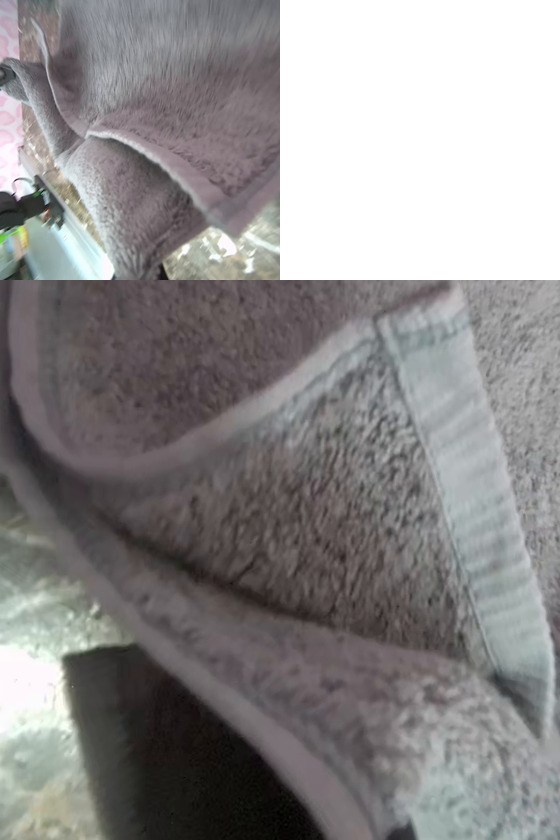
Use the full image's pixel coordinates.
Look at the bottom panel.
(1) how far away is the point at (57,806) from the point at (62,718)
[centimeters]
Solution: Close to 2.5 cm.
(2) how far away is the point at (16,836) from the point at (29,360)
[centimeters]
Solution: Close to 11.7 cm.
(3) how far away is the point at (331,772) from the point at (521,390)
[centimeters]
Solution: Close to 15.9 cm.
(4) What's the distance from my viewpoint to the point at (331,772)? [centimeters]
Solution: It's roughly 8.6 cm from the lens.
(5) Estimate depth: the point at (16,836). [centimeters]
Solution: Somewhere near 18.3 cm.
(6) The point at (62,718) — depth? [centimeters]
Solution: Depth: 17.7 cm.
